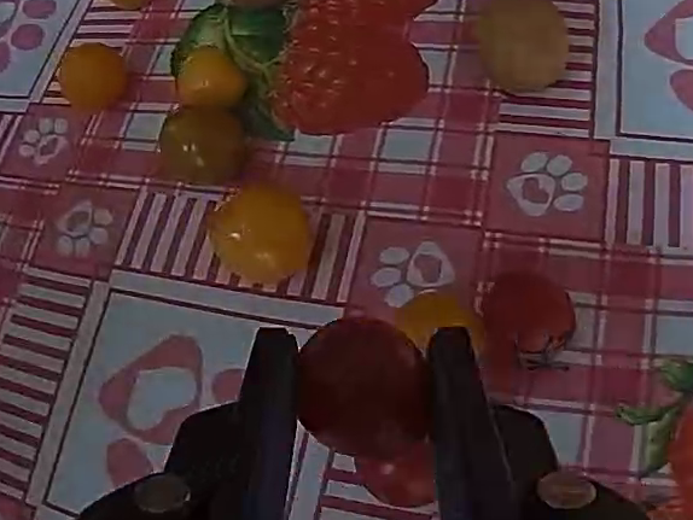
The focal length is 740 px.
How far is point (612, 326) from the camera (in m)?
0.159
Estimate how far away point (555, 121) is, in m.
0.189
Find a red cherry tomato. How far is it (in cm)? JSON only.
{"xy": [359, 368], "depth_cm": 11.0}
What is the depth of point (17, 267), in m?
0.203
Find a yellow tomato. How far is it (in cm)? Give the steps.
Position in the image: (257, 233)
Edges: (239, 190), (283, 278)
Apparent span = √((283 - 239)² + (278 - 190)²) = 98 px
Actual span ≈ 2.3 cm
Depth = focal length · actual span / apparent span = 740 · 2.3 / 98 = 17.4 cm
